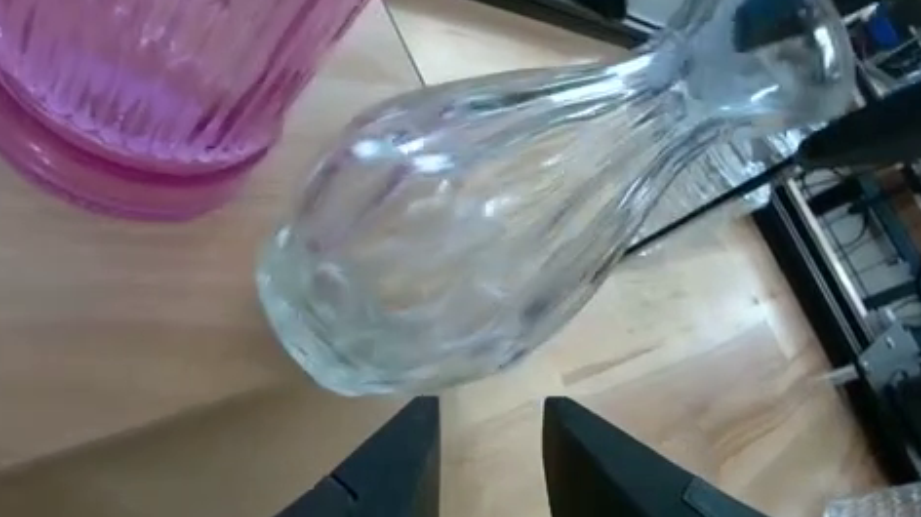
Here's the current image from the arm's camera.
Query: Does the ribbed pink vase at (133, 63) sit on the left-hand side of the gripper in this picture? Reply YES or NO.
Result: YES
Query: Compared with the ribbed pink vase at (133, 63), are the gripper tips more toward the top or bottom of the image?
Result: bottom
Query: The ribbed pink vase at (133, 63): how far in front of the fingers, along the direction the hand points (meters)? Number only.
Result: 0.027
